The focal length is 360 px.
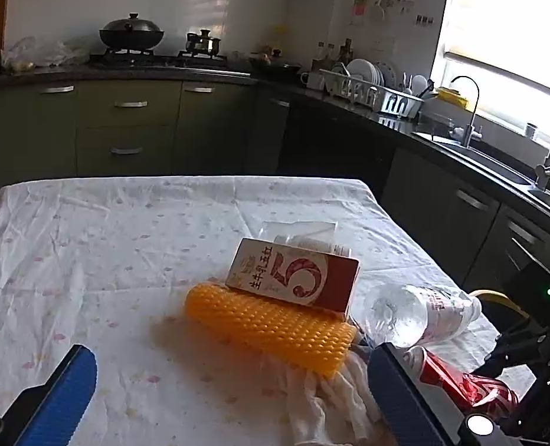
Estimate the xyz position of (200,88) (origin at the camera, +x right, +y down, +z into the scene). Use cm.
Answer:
(-32.5, -62.6, 157.5)

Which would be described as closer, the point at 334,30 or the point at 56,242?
the point at 56,242

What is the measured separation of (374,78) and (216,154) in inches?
33.84

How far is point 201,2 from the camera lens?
1.807 meters

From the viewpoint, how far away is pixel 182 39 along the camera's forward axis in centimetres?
185.7

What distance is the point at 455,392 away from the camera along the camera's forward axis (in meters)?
0.216

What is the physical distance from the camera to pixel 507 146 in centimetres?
127.1

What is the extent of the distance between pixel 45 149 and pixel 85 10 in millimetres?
840

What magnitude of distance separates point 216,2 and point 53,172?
1351mm

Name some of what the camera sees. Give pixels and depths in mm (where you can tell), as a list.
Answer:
- stove [136,48]: 1512 mm
- sink [524,181]

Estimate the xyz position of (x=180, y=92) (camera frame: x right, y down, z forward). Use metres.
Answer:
(-0.408, -0.599, 1.531)

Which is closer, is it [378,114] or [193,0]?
[378,114]

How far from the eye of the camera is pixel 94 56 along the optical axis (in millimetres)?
1544

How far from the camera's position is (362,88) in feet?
4.933

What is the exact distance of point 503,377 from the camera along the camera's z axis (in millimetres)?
320

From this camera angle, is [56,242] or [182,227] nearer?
[56,242]

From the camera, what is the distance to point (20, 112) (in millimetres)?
1168

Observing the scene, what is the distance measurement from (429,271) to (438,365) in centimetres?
27.5
